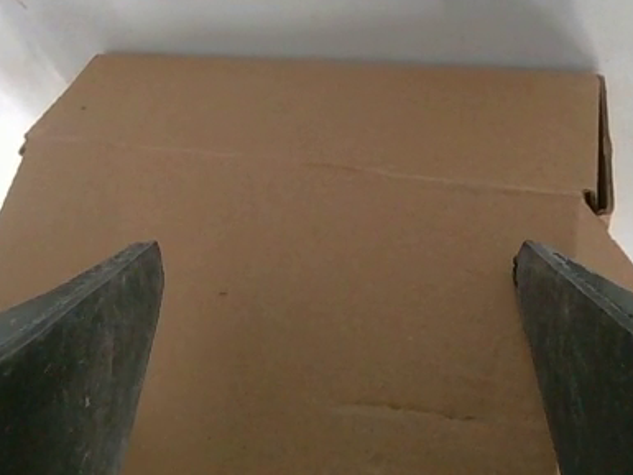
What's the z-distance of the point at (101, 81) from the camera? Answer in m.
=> The depth is 0.231 m.
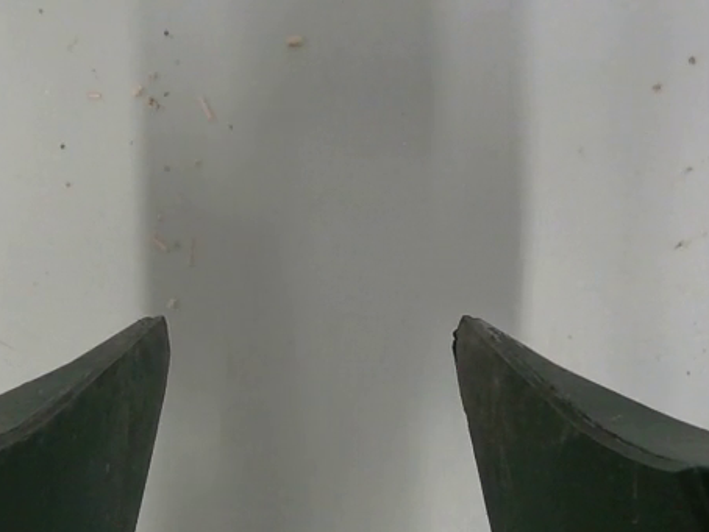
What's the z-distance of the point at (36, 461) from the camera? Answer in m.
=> The depth is 0.079 m.
